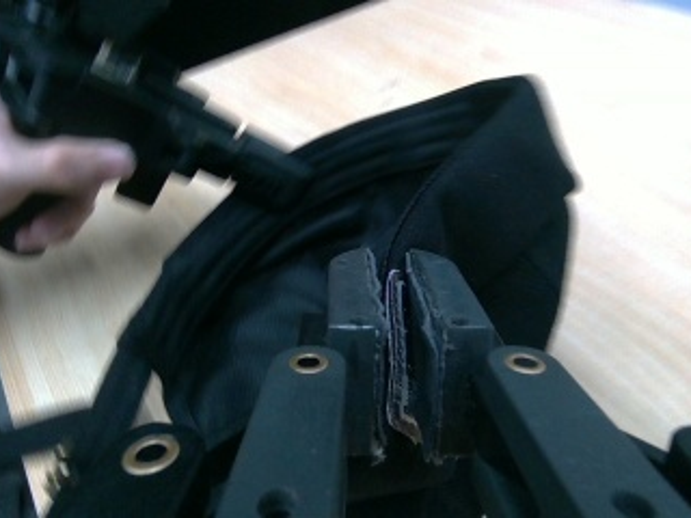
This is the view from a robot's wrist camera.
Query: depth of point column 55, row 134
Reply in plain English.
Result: Its depth is about 0.168 m.
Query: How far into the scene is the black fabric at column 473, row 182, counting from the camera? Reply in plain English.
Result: 0.153 m or so.
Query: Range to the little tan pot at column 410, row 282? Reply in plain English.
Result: I can't see the little tan pot here.
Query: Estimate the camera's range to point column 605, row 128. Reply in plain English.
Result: 0.318 m.
